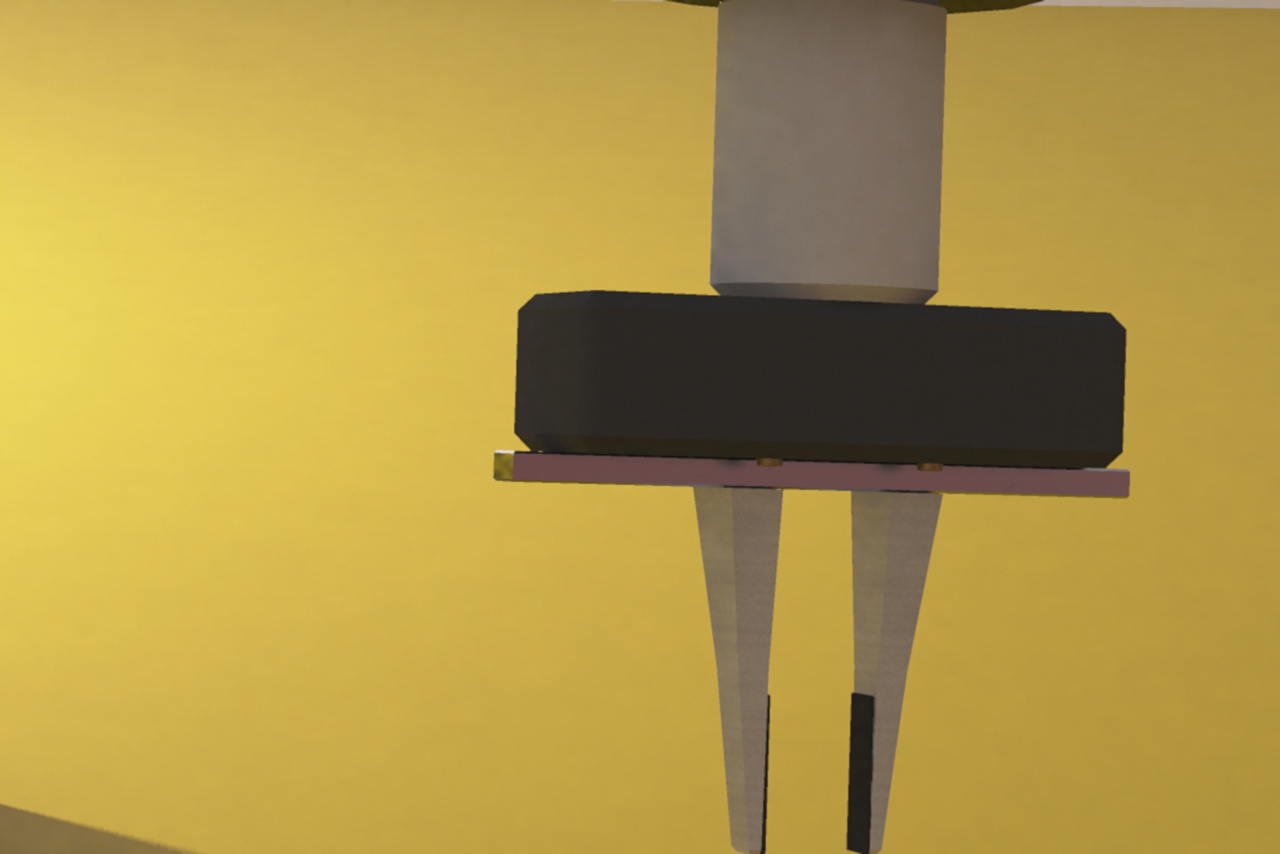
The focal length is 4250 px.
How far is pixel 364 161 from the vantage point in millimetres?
3686

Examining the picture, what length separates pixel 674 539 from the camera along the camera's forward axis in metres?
2.458

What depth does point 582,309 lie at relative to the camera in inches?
31.80

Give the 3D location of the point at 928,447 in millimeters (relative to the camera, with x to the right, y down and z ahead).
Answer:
(56, 4, 831)

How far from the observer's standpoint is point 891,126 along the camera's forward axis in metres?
0.826

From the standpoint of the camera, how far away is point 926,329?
2.723 feet

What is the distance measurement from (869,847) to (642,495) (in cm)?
171.4

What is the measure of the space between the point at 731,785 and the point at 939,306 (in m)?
0.103

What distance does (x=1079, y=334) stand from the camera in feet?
2.760

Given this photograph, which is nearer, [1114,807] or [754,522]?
[754,522]

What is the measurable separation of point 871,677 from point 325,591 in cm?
149.5

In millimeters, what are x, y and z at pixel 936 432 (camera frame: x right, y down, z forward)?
(58, 1, 831)

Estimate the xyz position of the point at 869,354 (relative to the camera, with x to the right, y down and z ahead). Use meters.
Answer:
(0.045, -0.014, 0.826)

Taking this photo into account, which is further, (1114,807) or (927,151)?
(1114,807)

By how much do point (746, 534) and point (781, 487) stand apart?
1.3 cm

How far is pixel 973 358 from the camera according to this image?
833 mm

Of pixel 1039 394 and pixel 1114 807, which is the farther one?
pixel 1114 807

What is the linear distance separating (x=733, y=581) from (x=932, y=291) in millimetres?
69

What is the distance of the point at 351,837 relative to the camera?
1.922m

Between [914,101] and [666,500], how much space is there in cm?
172.2

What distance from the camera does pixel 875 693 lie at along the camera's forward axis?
845mm
